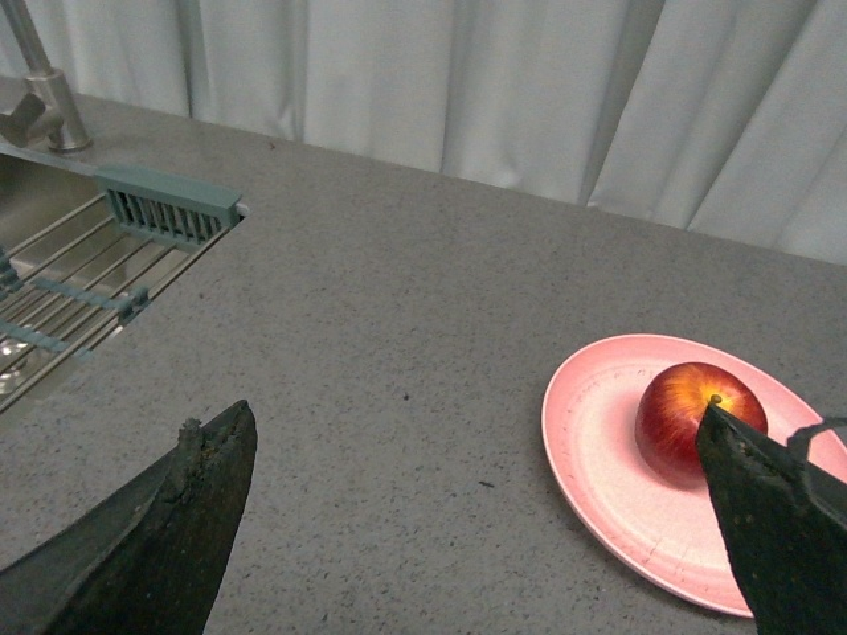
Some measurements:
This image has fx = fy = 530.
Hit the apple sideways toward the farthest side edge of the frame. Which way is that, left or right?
left

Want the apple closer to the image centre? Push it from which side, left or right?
right

